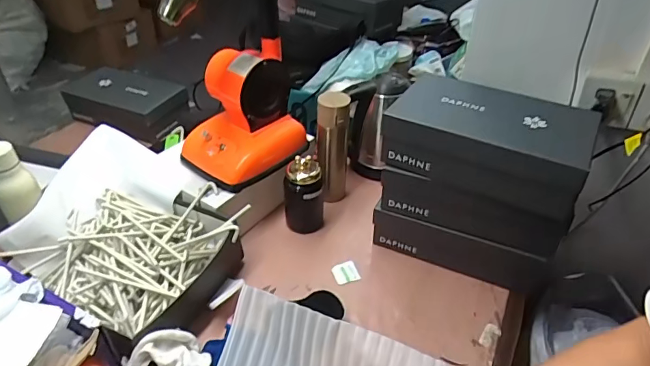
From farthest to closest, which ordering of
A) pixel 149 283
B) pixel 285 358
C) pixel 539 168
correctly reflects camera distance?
pixel 149 283
pixel 539 168
pixel 285 358

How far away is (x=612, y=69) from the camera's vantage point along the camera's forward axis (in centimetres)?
77.3

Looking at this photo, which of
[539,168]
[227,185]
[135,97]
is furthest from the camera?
[135,97]

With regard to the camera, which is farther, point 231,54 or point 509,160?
point 231,54

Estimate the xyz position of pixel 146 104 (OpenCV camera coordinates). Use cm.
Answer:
(-43.7, -19.1, 109.9)

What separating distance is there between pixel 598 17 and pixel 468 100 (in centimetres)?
24.4

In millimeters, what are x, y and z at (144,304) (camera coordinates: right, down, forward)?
(-276, 185, 686)

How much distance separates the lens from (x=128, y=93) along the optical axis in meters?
1.164

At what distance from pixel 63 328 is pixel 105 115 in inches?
27.57

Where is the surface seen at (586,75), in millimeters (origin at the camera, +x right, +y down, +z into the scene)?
(454, -186, 778)

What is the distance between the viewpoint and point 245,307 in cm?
56.1

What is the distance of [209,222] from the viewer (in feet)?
2.708

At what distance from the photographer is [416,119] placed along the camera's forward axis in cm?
69.8

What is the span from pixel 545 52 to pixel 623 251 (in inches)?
17.87

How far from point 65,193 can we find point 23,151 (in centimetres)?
32.6

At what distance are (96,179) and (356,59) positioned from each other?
24.31 inches

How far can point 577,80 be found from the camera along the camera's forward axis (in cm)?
77.2

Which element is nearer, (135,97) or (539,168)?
(539,168)

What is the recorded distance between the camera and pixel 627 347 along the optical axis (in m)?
0.374

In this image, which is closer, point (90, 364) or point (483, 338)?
point (90, 364)

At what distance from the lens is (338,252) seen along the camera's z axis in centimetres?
86.0

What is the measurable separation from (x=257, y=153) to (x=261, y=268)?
22.1cm

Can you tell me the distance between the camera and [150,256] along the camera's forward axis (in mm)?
738
